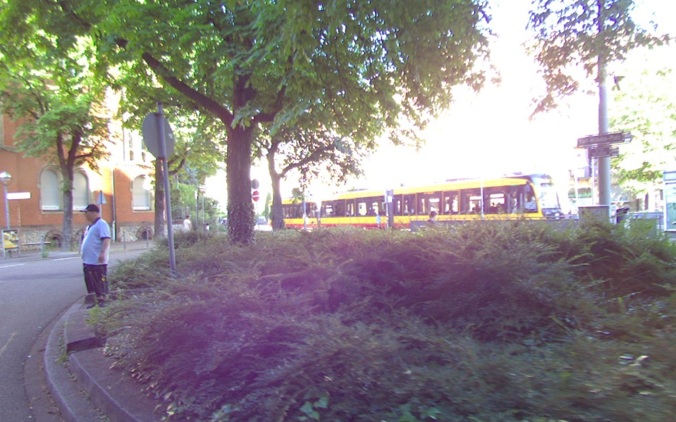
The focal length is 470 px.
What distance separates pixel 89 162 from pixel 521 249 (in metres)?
25.2

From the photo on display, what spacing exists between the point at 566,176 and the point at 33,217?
49079 mm

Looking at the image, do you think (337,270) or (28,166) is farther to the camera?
(28,166)

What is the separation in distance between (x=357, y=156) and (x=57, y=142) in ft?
48.8

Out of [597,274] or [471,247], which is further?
[597,274]

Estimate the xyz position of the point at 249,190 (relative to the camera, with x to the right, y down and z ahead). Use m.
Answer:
(-2.39, -0.55, 12.94)

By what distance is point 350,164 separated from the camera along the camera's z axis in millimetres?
23695

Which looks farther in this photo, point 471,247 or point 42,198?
point 42,198

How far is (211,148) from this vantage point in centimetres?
2087

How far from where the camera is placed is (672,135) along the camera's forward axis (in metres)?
34.5

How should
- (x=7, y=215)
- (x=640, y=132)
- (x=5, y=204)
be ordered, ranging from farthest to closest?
(x=640, y=132), (x=7, y=215), (x=5, y=204)

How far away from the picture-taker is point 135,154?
33369 mm

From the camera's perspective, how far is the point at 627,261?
5410mm

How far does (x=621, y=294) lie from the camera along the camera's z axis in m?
4.81

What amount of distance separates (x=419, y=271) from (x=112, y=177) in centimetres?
3081

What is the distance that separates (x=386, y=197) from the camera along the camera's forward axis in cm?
3421

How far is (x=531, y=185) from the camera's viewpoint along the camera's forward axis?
25.9m

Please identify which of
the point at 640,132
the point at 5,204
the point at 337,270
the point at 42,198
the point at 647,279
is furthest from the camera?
the point at 640,132

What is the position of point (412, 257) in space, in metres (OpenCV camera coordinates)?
(0.85, 0.51, 5.30)

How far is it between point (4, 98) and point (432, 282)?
21.5 metres

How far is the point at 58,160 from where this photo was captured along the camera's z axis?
24201 mm

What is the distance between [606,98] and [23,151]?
2362 cm

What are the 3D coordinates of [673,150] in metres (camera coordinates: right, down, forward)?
(24.73, -4.29, 33.67)
